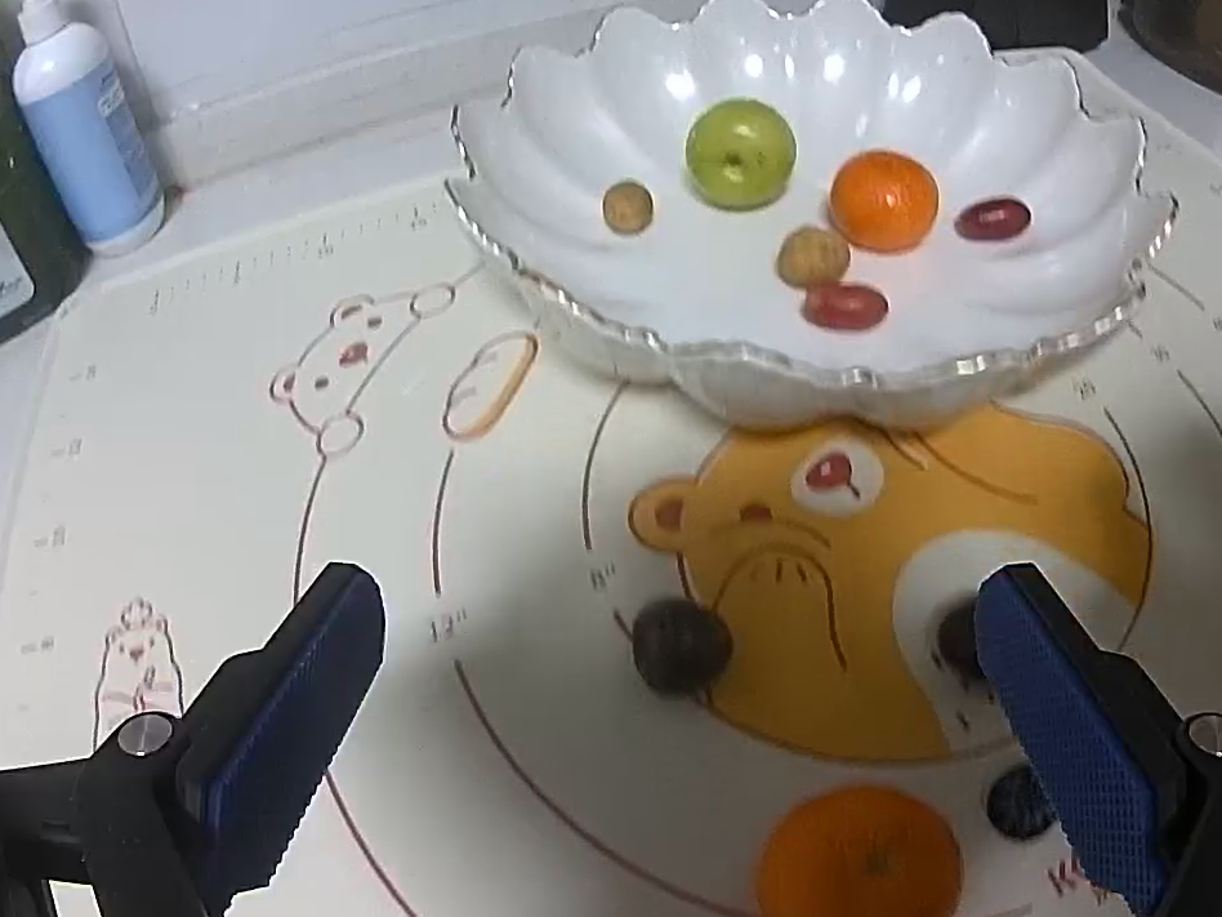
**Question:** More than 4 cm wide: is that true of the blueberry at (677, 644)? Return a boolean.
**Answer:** False

